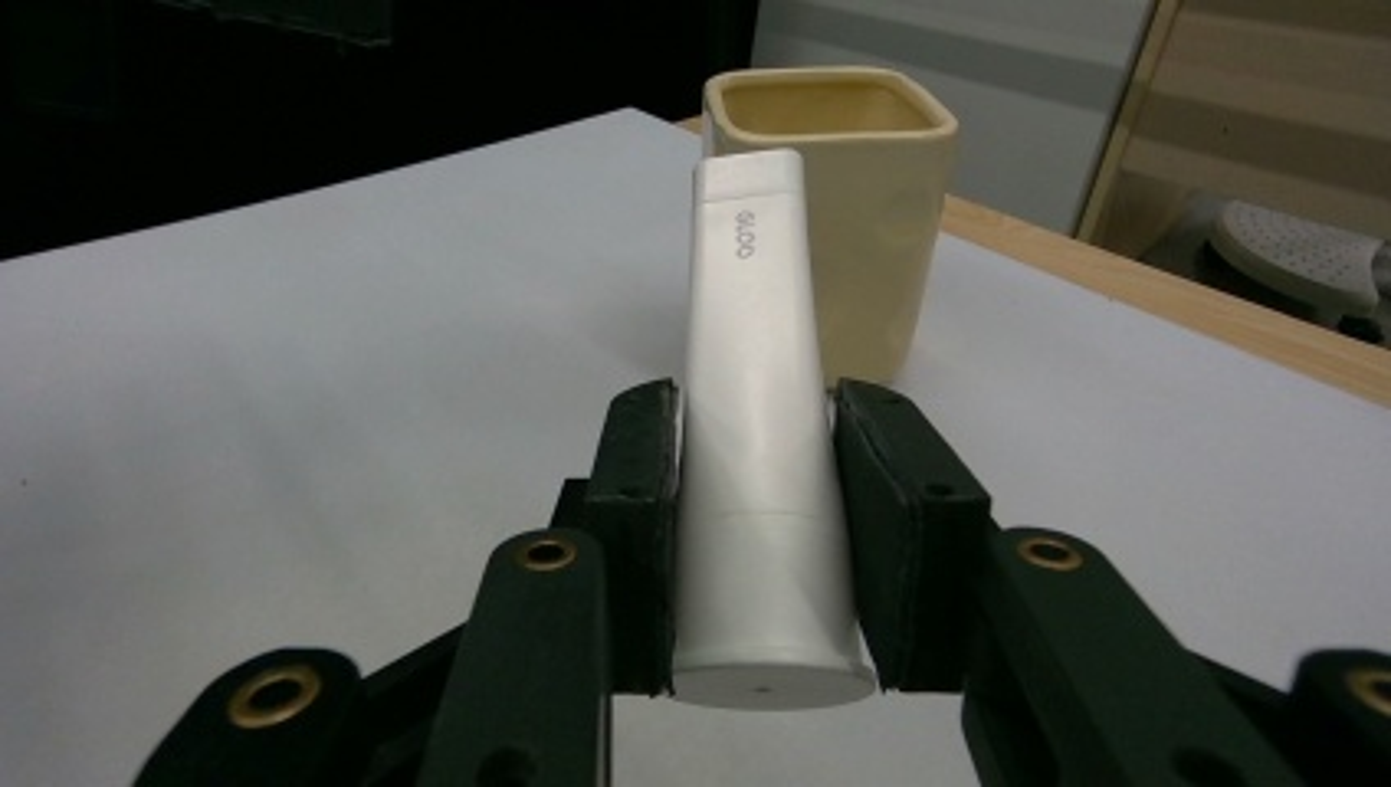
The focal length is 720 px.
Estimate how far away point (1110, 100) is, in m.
1.215
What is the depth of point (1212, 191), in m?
1.195
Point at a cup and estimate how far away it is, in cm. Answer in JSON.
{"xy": [854, 211], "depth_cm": 24.0}
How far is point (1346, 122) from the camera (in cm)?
103.9
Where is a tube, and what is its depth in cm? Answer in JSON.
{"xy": [762, 444], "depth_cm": 8.1}
